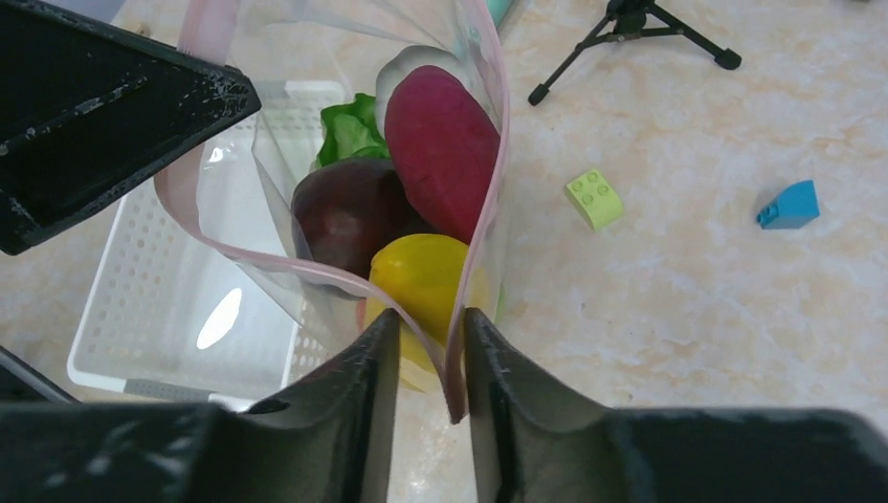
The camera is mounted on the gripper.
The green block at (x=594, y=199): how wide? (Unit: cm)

A grasp on the green block at (x=594, y=199) requires a jaw opening of about 5.1 centimetres.

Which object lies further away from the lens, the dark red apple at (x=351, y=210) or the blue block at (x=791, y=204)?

Between the dark red apple at (x=351, y=210) and the blue block at (x=791, y=204), the object deeper in the scene is the blue block.

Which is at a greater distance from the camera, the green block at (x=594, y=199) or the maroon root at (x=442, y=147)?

As for the green block at (x=594, y=199) and the maroon root at (x=442, y=147), the farther away is the green block.

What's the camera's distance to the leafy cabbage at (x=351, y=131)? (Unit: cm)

The estimated depth of the leafy cabbage at (x=351, y=131) from the camera is 25.1 centimetres.

